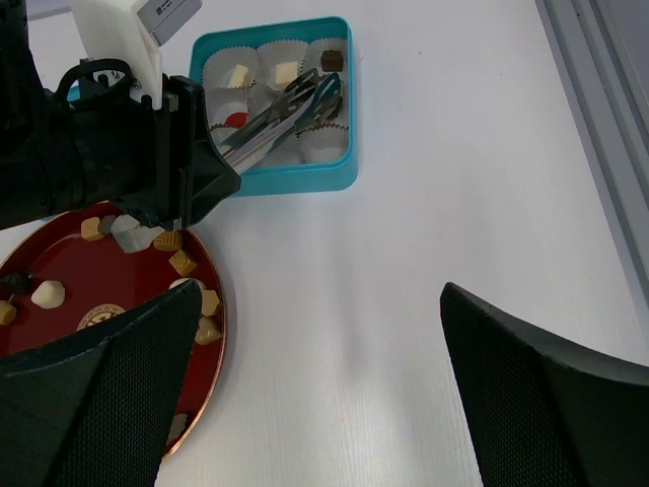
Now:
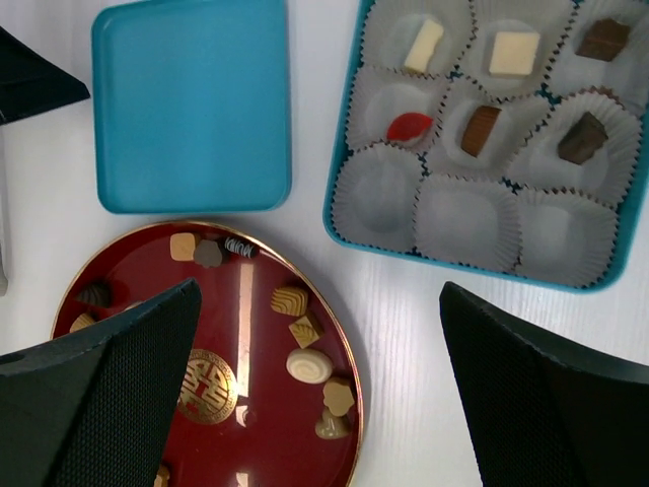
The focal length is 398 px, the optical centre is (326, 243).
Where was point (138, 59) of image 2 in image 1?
hidden
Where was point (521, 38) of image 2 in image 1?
[290, 64]
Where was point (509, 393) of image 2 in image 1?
on the gripper
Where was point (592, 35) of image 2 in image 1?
[323, 56]
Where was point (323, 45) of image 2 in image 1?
hidden
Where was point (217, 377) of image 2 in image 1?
hidden
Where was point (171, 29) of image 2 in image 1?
hidden
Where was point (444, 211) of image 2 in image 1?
[266, 164]
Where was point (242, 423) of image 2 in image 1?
hidden
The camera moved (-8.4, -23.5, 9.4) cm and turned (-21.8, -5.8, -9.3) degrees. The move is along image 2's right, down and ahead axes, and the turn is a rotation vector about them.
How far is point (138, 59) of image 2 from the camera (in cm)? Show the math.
Match in image 1: hidden, so can't triangulate
Depth by eye ~ 35.7 cm
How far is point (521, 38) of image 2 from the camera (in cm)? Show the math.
Match in image 1: (290, 64)
Lens distortion: small
Without the rotation = (290, 64) rotated by (21.8, 5.8, 9.3) degrees = (379, -170)
Parallax in y = -170 - 38 = -208 px
Pixels from centre = -170 - 243 = -413 px
Depth = (focal length * move down - pixels from centre * move ahead) / parallax = (398 * (-23.5) - (-413) * 9.4) / (-208) = (-9353 - (-3882.2)) / (-208) = -5470.8 / (-208) = 26.3 cm
